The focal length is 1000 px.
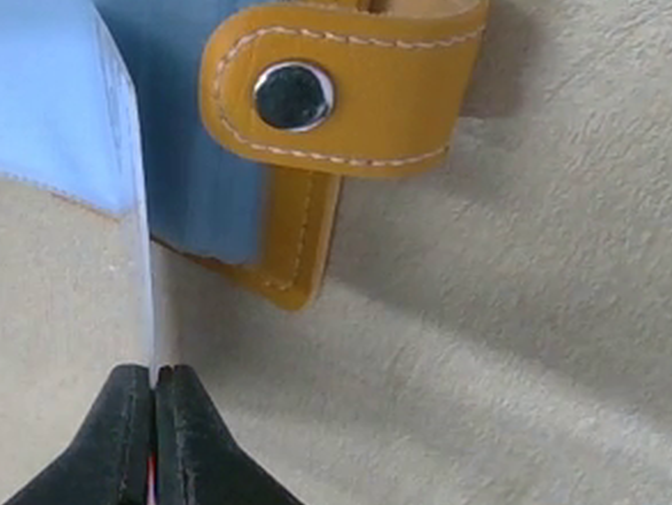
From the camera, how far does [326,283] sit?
169 millimetres

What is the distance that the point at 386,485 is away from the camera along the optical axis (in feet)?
0.60

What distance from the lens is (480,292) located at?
15.5cm

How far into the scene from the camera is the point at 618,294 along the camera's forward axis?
0.475 ft

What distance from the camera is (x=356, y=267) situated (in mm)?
165

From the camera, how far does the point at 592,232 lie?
5.63 inches

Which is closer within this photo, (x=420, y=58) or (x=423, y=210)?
(x=420, y=58)

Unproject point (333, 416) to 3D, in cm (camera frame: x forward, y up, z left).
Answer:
(18.1, -2.9, 0.1)

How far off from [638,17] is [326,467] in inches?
3.84

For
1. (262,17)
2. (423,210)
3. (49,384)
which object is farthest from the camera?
(49,384)

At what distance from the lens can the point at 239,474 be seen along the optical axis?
9.9cm

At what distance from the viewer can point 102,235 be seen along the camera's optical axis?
19.2cm

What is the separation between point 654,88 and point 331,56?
41 millimetres

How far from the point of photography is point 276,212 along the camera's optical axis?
0.16m

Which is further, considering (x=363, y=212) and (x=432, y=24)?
(x=363, y=212)

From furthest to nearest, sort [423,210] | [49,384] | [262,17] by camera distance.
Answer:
[49,384], [423,210], [262,17]

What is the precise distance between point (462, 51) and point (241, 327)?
0.253ft

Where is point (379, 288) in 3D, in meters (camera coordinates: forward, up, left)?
(0.164, -0.006, -0.006)

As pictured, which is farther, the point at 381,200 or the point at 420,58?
the point at 381,200

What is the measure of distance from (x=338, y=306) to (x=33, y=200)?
0.07 m

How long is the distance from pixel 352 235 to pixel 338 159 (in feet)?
0.12

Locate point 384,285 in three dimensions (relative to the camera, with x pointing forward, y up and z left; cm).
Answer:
(16.4, -0.5, -0.7)

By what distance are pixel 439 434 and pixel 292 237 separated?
0.04m
